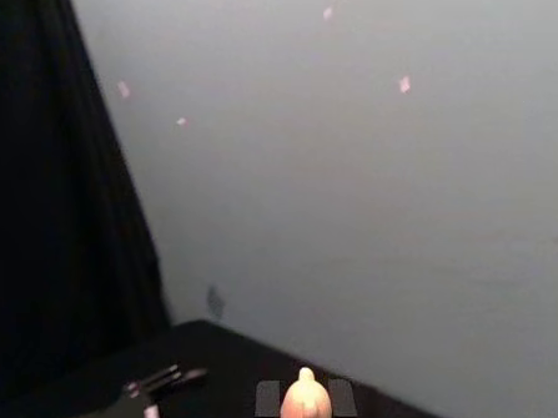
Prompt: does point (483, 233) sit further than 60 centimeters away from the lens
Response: no

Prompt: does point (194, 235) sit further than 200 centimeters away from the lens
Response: no

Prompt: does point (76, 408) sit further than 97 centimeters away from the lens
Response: no

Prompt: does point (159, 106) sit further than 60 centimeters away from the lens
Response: yes

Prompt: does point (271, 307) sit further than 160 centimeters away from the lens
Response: no

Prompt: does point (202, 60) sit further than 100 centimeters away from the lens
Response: no

